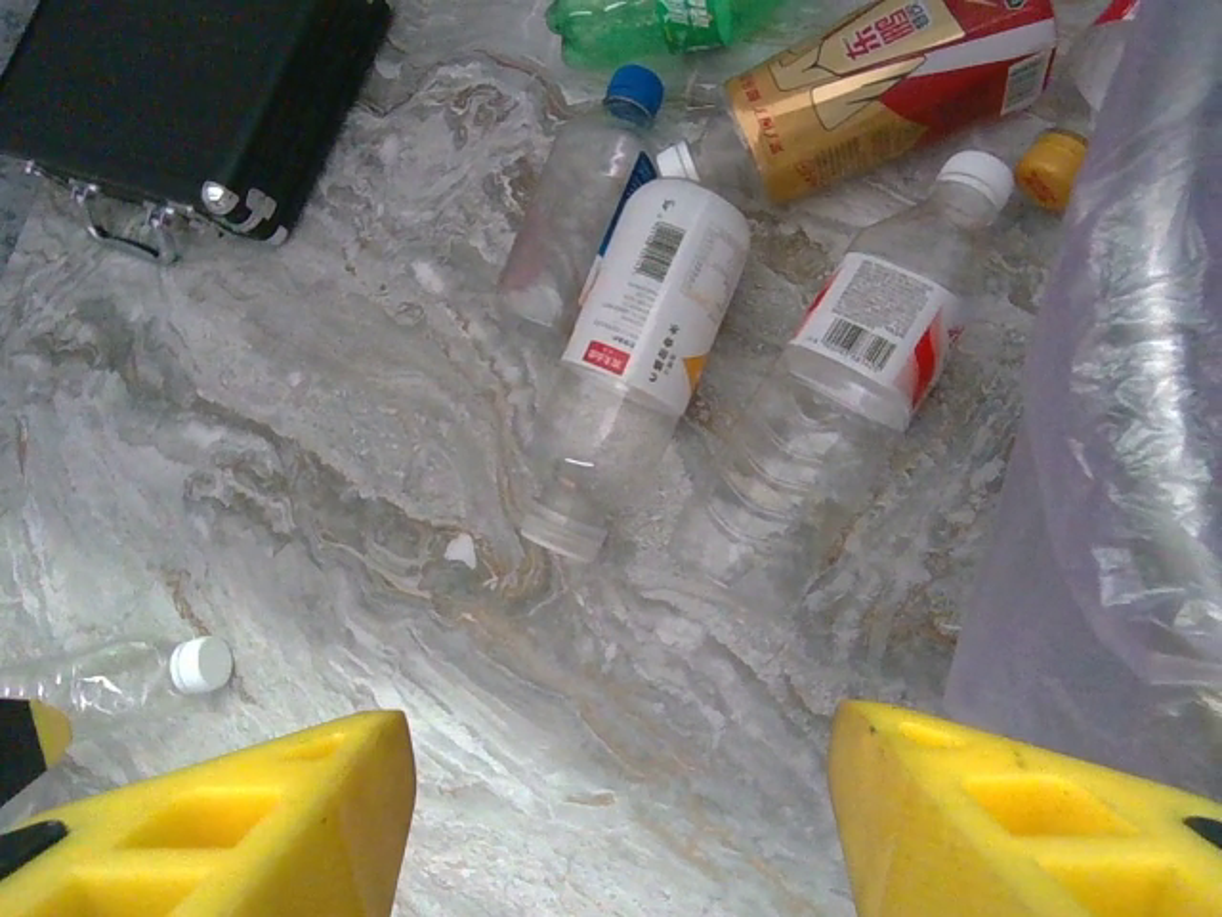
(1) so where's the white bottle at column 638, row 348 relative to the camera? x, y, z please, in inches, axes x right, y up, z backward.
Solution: (0.5, 2.0, -13.4)
